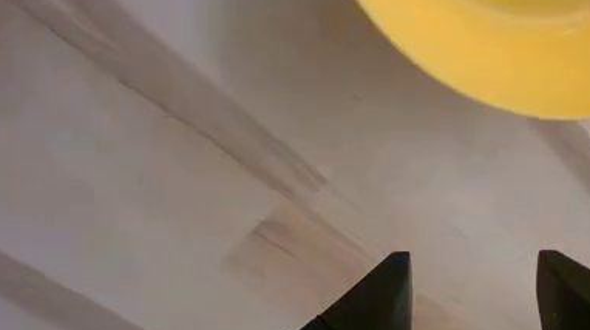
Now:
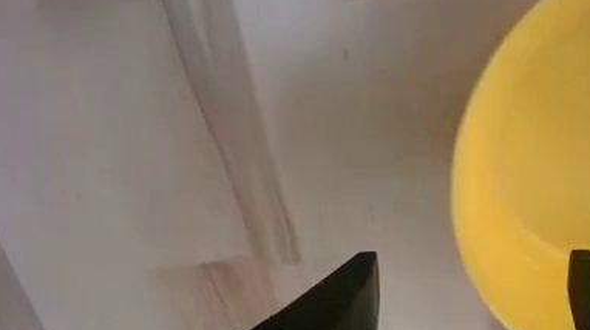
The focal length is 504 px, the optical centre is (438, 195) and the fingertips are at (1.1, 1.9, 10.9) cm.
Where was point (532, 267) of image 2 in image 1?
[549, 44]
